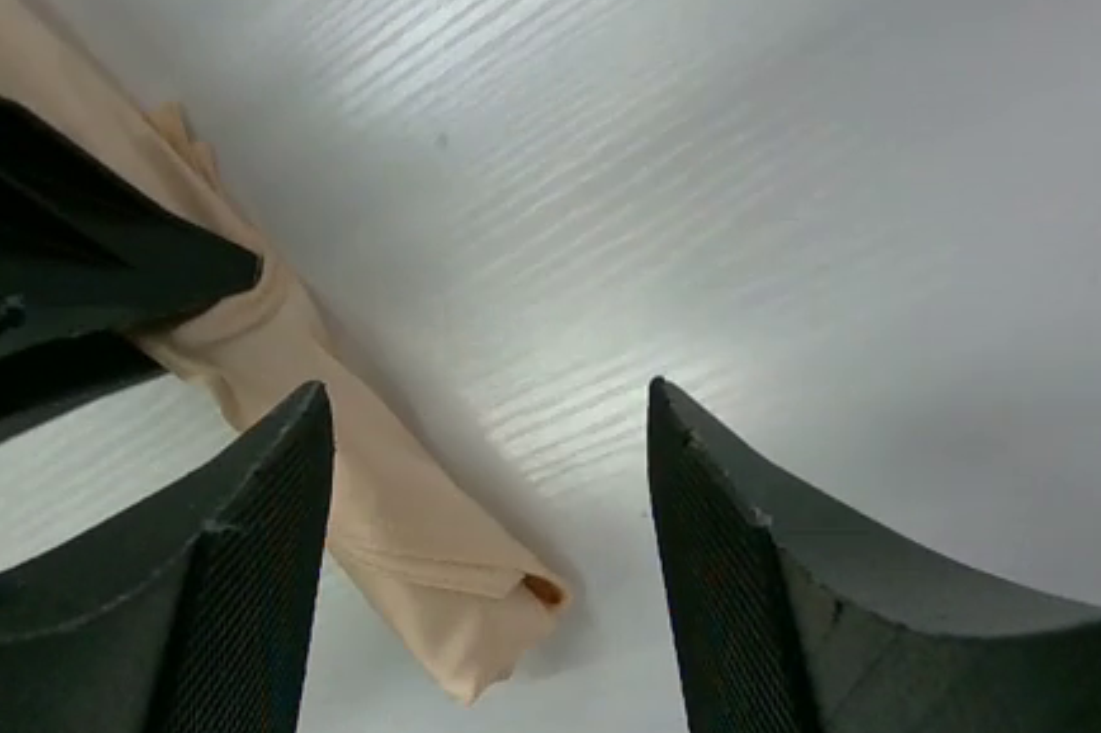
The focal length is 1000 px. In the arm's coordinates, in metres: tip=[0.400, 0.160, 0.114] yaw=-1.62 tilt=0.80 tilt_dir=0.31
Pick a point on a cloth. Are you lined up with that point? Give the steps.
Cloth: pixel (457, 587)
Where the gripper would land if lowered vertically: (632, 299)
Gap right in the picture ≈ -0.039 m
Gap up in the picture ≈ -0.073 m
Picture right, in the arm's axes = (cos(yaw), sin(yaw)) = (cos(-1.62), sin(-1.62)) = (-0.049, -0.999)
Picture up, in the arm's axes = (-sin(yaw), cos(yaw)) = (0.999, -0.049)
Move = gap right × picture right + gap up × picture up = -0.039 × (-0.049, -0.999) + (-0.073) × (0.999, -0.049) = (-0.071, 0.043) m
Goal = tip + move = (0.400, 0.160) + (-0.071, 0.043) = (0.329, 0.203) m
Length of the move = √((-0.071)² + 0.043²) = 0.083 m
Lined up (within 0.02 m)? 0.083 ≥ 0.02, so no
